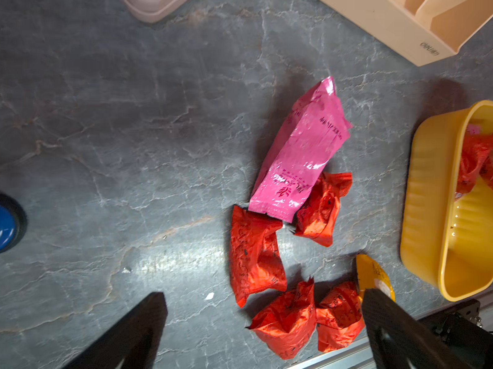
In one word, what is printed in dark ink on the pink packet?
Text

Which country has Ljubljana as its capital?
Ljubljana is the capital of Slovenia.

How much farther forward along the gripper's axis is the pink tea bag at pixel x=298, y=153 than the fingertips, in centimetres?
11.2

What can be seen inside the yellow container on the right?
Shiny red wrapped items

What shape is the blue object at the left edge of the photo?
The blue object is round.

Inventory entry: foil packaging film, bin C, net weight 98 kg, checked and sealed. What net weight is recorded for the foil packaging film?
98 kg

